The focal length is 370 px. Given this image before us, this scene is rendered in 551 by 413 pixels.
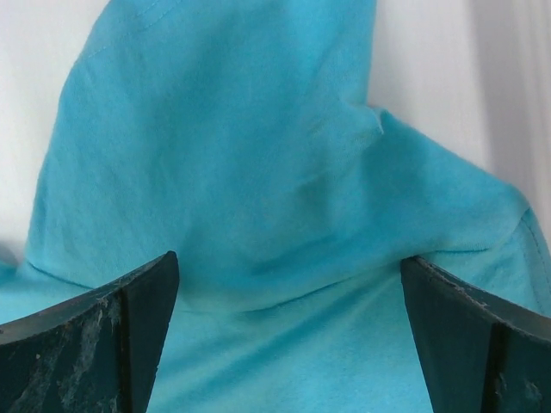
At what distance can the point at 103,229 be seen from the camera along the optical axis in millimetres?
160

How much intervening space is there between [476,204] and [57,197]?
0.169 metres

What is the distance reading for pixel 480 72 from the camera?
137mm

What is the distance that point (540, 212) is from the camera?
0.455ft

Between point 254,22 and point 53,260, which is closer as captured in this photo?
point 254,22

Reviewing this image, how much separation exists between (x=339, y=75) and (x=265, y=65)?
0.029 meters

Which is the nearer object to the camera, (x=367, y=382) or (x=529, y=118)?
(x=529, y=118)

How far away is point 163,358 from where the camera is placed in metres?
0.167

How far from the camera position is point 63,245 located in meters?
0.162

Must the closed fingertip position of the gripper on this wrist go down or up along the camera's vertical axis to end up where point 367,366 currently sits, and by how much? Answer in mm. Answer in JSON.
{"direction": "down", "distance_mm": 47}

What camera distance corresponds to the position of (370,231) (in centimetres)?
14.6

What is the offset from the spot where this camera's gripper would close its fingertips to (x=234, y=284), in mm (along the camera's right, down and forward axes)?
(-22, 11, 7)

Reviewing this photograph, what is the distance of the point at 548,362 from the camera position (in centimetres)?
6.0

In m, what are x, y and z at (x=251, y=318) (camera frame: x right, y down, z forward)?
(-0.010, 0.048, 0.160)

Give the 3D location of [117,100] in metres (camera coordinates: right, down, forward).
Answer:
(-0.062, -0.042, 0.151)

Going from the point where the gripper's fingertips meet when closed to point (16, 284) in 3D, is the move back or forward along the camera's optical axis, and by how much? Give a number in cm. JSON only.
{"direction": "forward", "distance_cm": 2.1}

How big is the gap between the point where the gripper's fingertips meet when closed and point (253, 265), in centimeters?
1.6

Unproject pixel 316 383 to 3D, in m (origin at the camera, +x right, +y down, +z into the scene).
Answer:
(0.018, 0.077, 0.161)

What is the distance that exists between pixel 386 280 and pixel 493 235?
45 millimetres

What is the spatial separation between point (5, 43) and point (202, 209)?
106 mm

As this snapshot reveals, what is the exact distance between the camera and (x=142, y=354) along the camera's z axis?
0.377ft

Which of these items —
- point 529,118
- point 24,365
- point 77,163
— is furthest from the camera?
point 77,163

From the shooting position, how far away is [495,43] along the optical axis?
13.5cm

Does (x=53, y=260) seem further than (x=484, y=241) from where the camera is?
Yes

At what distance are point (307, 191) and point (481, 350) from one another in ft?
0.269

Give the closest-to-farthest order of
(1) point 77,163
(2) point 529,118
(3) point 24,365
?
(3) point 24,365
(2) point 529,118
(1) point 77,163

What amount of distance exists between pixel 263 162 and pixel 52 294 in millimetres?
110
